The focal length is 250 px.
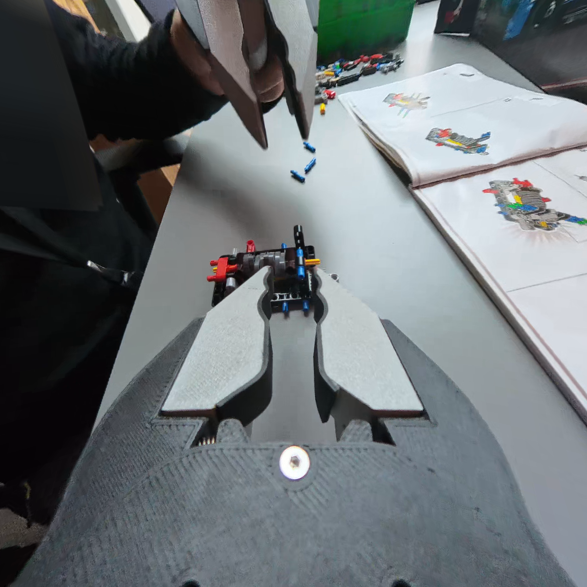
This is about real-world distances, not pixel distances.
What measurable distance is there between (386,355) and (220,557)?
0.062 metres

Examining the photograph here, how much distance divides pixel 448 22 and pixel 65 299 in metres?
0.741

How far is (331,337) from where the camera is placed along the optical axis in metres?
0.087

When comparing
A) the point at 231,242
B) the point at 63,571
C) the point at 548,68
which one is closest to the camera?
the point at 63,571

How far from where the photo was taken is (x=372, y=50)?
482 millimetres

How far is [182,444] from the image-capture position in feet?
0.185

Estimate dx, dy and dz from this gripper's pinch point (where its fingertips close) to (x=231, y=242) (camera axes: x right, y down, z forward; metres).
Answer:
(-0.063, -0.038, 0.101)

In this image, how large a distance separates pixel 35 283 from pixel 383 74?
556 millimetres

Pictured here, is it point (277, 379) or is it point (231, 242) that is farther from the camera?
point (231, 242)

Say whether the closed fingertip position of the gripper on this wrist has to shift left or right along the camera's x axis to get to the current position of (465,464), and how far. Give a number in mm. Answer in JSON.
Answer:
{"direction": "right", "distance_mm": 38}

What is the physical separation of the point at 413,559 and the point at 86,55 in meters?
0.492

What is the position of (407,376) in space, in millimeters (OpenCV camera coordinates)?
(34, 24, 73)

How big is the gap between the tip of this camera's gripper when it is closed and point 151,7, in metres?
1.370

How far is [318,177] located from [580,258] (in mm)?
237

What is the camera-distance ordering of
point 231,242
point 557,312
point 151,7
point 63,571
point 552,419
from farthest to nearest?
1. point 151,7
2. point 231,242
3. point 557,312
4. point 552,419
5. point 63,571

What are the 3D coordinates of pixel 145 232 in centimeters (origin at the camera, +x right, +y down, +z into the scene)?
(-30.7, -12.7, 51.2)

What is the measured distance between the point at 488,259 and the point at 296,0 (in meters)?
0.222

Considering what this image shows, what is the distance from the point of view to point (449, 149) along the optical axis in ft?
0.856

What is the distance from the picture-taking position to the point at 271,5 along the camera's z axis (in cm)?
15.8

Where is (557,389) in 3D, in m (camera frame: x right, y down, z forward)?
(0.151, 0.055, 0.141)

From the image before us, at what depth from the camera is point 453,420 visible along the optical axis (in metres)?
0.062

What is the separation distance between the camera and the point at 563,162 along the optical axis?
229 mm

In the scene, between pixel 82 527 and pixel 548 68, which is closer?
pixel 82 527

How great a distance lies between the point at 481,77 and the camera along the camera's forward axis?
0.349 m

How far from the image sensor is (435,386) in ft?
0.230

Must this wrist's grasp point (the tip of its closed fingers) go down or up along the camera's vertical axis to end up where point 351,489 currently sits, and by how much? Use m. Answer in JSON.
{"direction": "down", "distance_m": 0.051}

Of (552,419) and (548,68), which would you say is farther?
(548,68)
